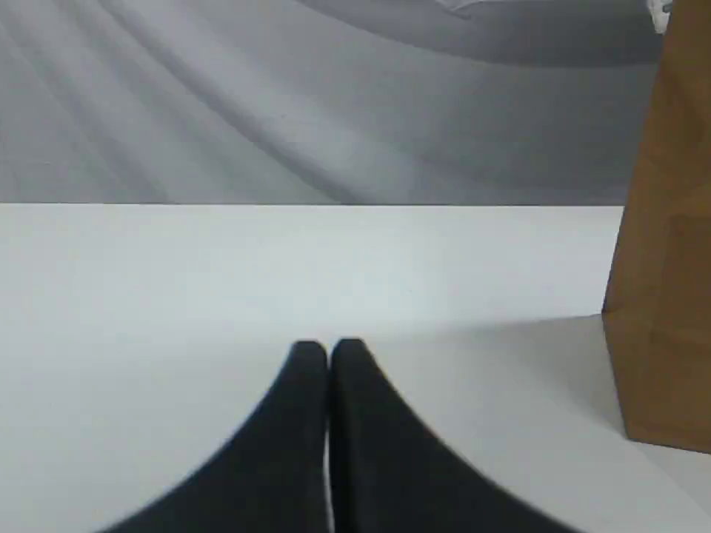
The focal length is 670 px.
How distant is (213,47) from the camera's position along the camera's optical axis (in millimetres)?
1007

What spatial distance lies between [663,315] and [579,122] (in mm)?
818

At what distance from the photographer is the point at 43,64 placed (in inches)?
38.47

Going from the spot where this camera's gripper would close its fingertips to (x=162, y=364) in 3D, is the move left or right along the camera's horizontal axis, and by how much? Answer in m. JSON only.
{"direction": "left", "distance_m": 0.126}

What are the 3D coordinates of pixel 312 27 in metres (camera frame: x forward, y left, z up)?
(1.008, 0.066, 0.367)

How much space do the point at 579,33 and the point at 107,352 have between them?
876 mm

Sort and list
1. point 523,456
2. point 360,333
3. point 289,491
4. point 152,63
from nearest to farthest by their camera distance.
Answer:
point 289,491
point 523,456
point 360,333
point 152,63

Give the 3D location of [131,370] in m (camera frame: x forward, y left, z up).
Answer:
(0.445, 0.150, -0.069)

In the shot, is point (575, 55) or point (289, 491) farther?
point (575, 55)

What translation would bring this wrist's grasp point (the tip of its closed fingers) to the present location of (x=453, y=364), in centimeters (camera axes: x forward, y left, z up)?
(33.7, -7.0, -4.4)

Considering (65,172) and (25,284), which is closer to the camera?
(25,284)

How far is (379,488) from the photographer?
0.071 meters

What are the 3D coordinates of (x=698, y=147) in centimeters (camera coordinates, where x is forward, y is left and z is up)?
(34.5, -17.2, 6.0)

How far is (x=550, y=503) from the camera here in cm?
35.9

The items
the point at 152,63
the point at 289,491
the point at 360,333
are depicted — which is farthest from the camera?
the point at 152,63

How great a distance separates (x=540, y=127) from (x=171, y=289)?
77.7 centimetres

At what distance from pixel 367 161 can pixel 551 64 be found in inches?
12.91

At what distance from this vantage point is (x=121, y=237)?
2.028 ft

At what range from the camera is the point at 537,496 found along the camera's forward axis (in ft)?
1.190

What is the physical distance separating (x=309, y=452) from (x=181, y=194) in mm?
1097

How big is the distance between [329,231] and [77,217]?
25.6 centimetres

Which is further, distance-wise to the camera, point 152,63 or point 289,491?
point 152,63

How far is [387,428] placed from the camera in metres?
0.086

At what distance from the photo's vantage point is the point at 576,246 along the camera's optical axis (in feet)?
2.017

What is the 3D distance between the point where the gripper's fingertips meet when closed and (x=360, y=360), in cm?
1.7

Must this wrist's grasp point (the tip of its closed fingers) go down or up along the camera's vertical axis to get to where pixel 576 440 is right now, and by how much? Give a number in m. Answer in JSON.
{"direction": "down", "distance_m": 0.077}

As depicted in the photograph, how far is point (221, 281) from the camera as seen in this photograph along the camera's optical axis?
54.9cm
